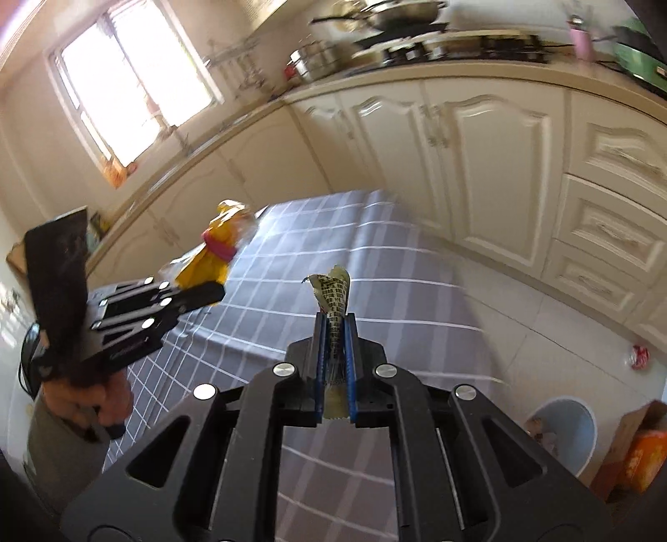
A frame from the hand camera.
The crumpled printed wrapper seen at column 332, row 292 is how far from the camera (centimeters)? Just the number.
13
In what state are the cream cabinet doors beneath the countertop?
Shut
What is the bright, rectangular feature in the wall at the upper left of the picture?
A window
From the camera, how far is the surface at column 324, row 120 (centimeters)? Just the number.
105
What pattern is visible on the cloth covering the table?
White checked lines on grey
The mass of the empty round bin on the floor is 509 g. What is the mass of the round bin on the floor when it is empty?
The empty bin has a mass of 509 g.
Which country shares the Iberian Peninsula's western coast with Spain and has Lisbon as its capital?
The country is Portugal.
